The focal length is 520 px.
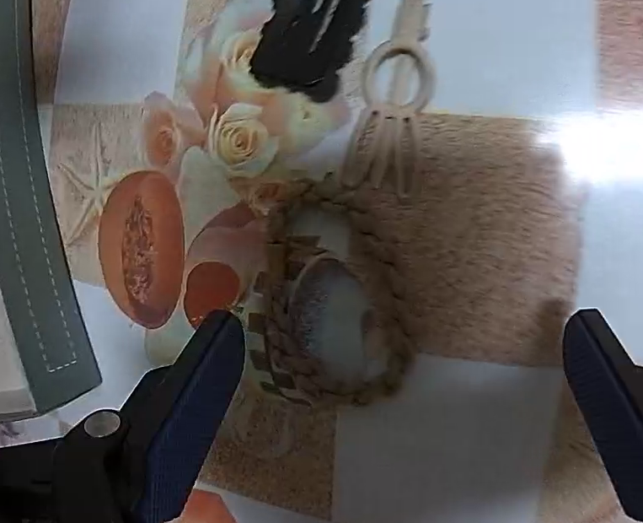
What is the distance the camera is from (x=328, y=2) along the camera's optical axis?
0.132m

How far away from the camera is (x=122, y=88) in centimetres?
16.7

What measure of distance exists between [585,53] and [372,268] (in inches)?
3.26

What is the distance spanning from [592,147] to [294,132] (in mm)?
83

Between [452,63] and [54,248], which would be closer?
[452,63]

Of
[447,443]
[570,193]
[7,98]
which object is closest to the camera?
[570,193]

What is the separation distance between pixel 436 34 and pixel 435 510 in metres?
0.142

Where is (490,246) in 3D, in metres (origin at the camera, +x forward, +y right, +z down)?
(0.132, 0.044, -0.003)

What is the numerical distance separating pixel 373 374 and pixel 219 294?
5.3cm

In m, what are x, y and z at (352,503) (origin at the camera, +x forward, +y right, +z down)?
(0.157, 0.008, 0.079)

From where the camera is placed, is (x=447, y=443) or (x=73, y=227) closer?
(x=447, y=443)

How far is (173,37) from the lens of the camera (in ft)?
0.515

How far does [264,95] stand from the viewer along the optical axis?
0.148 meters

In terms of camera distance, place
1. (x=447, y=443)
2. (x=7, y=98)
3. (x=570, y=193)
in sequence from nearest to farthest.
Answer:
(x=570, y=193) < (x=447, y=443) < (x=7, y=98)

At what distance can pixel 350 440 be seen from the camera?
0.154 metres

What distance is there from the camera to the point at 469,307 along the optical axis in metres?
0.136

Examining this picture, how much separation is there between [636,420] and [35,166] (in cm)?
20.5

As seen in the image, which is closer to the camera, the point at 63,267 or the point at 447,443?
the point at 447,443

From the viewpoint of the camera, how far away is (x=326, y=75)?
132 millimetres

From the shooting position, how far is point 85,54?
17.2 centimetres

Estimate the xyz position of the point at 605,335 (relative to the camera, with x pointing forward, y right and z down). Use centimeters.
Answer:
(9.5, 5.7, 1.7)

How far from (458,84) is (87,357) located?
16.3cm

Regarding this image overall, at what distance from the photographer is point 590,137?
0.387 ft
